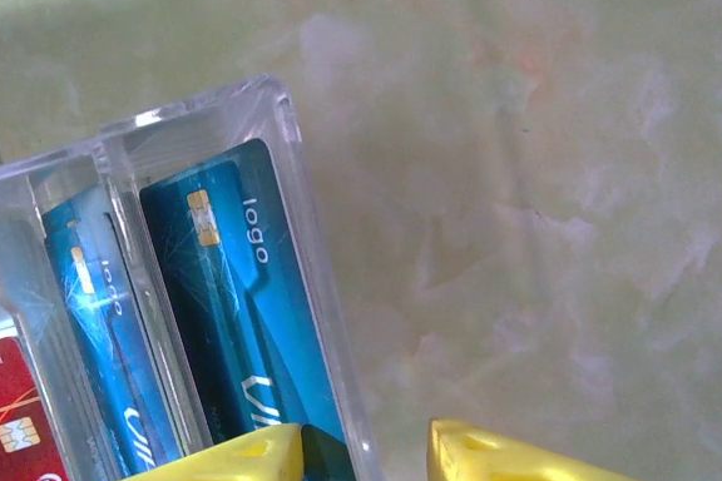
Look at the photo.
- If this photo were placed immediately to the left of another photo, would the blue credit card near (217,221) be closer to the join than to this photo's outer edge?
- no
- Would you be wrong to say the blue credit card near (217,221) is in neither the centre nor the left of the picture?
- yes
